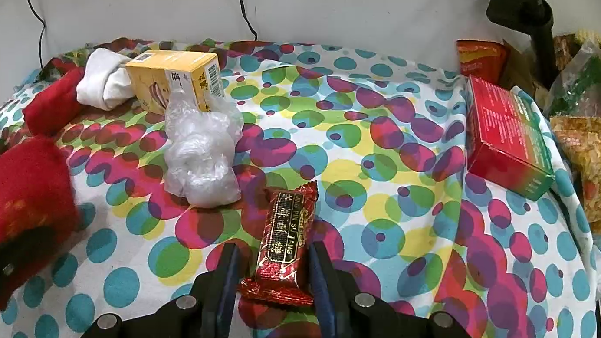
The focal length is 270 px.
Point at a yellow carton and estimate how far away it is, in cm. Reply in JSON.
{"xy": [157, 73], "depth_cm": 17.6}
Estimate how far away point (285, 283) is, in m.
0.104
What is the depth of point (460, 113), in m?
0.169
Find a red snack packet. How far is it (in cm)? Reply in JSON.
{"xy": [280, 277], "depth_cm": 10.4}
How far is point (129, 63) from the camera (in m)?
0.189
